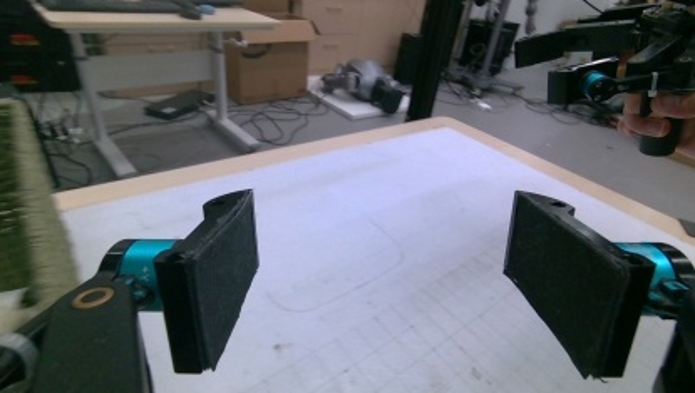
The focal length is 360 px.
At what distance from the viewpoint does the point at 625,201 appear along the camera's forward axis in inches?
21.53

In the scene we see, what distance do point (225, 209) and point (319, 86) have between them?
2.843m

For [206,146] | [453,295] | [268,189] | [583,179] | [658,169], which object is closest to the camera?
[453,295]

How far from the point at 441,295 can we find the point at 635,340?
167 millimetres

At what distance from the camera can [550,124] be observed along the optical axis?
2839mm

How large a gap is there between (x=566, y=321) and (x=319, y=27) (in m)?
3.087

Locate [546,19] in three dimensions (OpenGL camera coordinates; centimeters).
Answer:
(197.8, 176.3, -358.0)

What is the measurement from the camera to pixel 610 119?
3032 millimetres

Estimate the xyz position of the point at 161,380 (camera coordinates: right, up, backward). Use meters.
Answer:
(-0.121, -0.120, -0.235)

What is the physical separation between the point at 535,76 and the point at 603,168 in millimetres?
2141

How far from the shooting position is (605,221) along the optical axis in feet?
1.538

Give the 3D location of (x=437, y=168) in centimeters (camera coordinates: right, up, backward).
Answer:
(13.4, 4.2, -53.9)

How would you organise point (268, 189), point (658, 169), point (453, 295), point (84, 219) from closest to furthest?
point (453, 295)
point (84, 219)
point (268, 189)
point (658, 169)

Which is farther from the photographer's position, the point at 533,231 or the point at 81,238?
the point at 81,238

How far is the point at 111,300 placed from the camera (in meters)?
0.061

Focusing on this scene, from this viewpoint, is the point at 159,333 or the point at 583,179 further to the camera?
the point at 583,179

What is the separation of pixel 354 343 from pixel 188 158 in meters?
1.701

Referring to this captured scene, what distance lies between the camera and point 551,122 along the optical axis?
9.412 ft

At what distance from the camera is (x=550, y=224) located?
8.4 cm

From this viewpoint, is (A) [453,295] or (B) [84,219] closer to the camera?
(A) [453,295]

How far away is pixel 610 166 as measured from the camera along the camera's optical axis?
228.6 cm

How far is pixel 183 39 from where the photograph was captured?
1.823 meters

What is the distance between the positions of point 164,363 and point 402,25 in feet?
11.501
